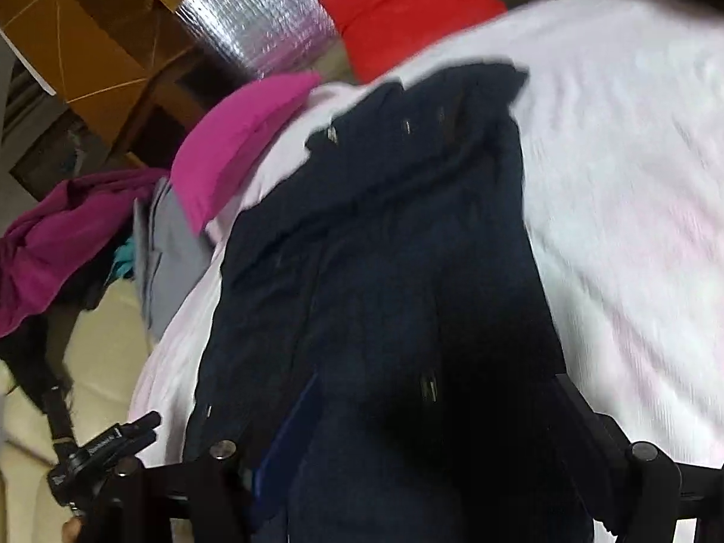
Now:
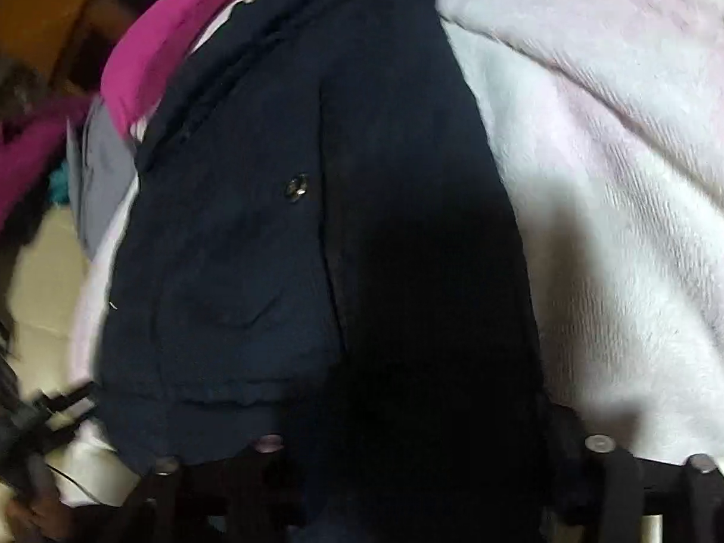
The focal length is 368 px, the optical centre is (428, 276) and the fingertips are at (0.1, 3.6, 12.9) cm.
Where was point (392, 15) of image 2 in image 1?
[487, 220]
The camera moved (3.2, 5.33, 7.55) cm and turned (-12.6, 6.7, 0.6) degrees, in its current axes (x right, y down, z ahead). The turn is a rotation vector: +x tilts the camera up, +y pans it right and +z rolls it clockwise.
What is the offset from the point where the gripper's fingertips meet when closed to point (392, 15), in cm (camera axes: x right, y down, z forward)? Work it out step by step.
Same point in image 1: (487, 220)
Lens distortion: too large to triangulate
Depth by eye ≈ 17.4 cm
Right of the camera ≈ -2.1 cm
Down from the camera ≈ -15.2 cm
From the fingertips = (right, down, depth) - fingertips = (-2.1, -15.2, 17.4) - (0.1, 3.6, 12.9) = (-2.2, -18.8, 4.5) cm
Between the fingers? no
